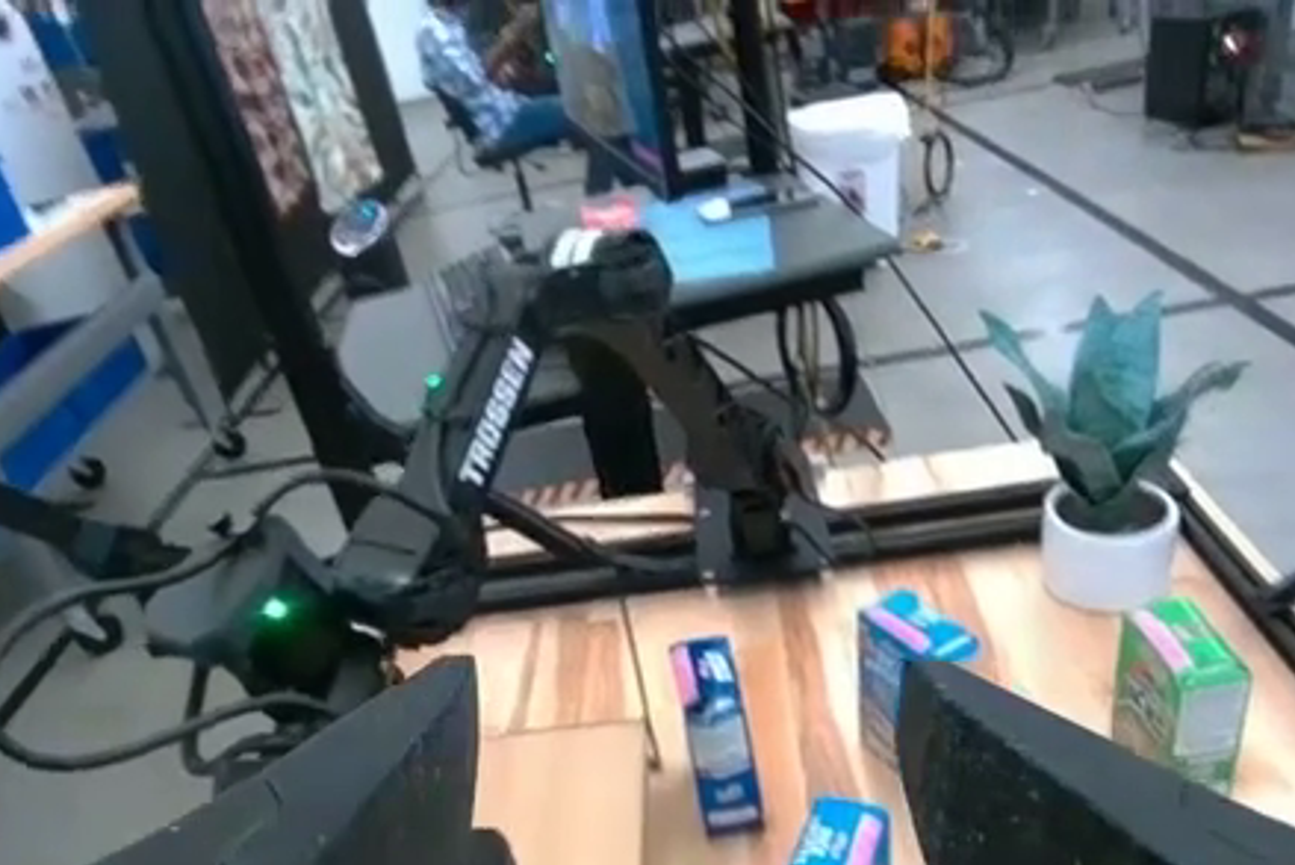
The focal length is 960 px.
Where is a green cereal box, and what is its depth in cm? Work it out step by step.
Location: (1178, 710)
Endpoints: (1115, 678), (1245, 704)
Span in the image = √((1245 − 1115)² + (704 − 678)²) = 133 px
Actual span ≈ 7.9 cm
Depth = focal length × actual span ÷ span in the image = 960 × 7.9 ÷ 133 = 57.0 cm
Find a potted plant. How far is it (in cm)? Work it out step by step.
Location: (1101, 417)
Endpoints: (1104, 301), (1169, 580)
Span in the image = √((1169 − 1104)² + (580 − 301)²) = 286 px
Actual span ≈ 23.5 cm
Depth = focal length × actual span ÷ span in the image = 960 × 23.5 ÷ 286 = 78.9 cm
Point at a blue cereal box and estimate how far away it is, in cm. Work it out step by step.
Location: (700, 653)
Endpoints: (699, 638), (734, 826)
Span in the image = √((734 − 699)² + (826 − 638)²) = 191 px
Actual span ≈ 13.4 cm
Depth = focal length × actual span ÷ span in the image = 960 × 13.4 ÷ 191 = 67.4 cm
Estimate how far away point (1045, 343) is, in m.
3.308
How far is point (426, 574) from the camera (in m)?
0.516
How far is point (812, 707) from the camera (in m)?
0.767
